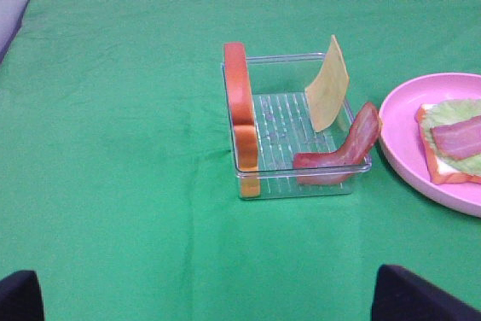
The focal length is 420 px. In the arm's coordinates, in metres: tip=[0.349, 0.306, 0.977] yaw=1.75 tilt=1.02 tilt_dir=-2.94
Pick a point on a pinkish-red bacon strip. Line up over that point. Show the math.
Pinkish-red bacon strip: pixel (457, 140)
Going straight down, the gripper lands: below the image
Error right in the image ~ 0.260 m
Error up in the image ~ 0.261 m
Image right, in the arm's axes = (cos(yaw), sin(yaw)) = (cos(1.75), sin(1.75)) = (-0.178, 0.984)
Image up, in the arm's axes = (-sin(yaw), cos(yaw)) = (-0.984, -0.178)
Move = error right * image right + error up * image up = 0.260 * (-0.178, 0.984) + 0.261 * (-0.984, -0.178) = (-0.303, 0.209) m
New position = tip + move = (0.349, 0.306) + (-0.303, 0.209) = (0.046, 0.515) m
Length of the move = sqrt((-0.303)**2 + 0.209**2) = 0.368 m
Lined up before moving (within 0.02 m)? 0.368 >= 0.02, so no
